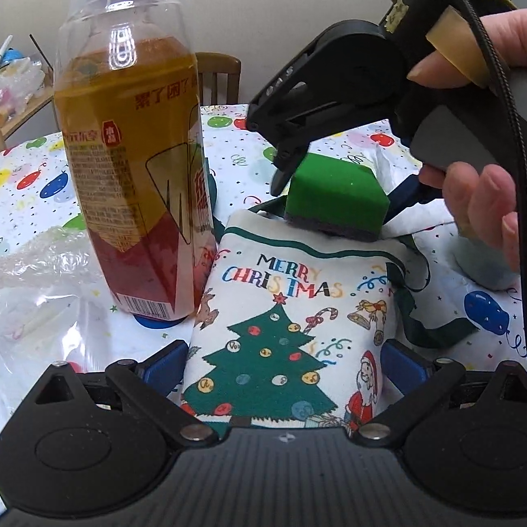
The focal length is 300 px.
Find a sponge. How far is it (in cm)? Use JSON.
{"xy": [335, 196], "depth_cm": 18.7}
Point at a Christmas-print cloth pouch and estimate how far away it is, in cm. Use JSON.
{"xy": [296, 315], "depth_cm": 14.9}
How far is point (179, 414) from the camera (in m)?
0.064
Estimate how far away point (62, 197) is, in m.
0.245
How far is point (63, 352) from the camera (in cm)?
14.2
